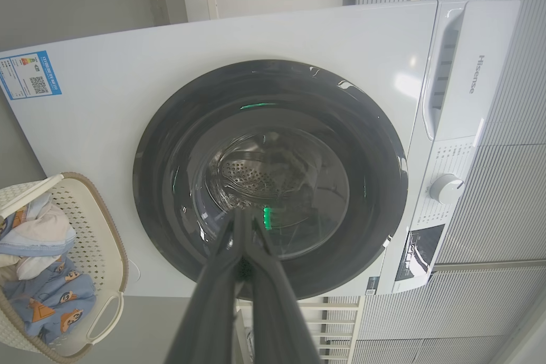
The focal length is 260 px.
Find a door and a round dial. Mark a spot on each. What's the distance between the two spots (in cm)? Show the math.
Door: at (160, 159), depth ≈ 43.9 cm
Round dial: at (447, 189), depth ≈ 45.9 cm
Difference across the image ≈ 50.5 cm
Depth difference = 45.9 − 43.9 = 2.0 cm
Total distance = √(difference across the image² + depth difference²) = √(50.5² + 2.0²) = 50.5 cm
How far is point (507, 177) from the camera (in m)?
1.407
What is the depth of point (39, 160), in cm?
49.0
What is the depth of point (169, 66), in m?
0.393
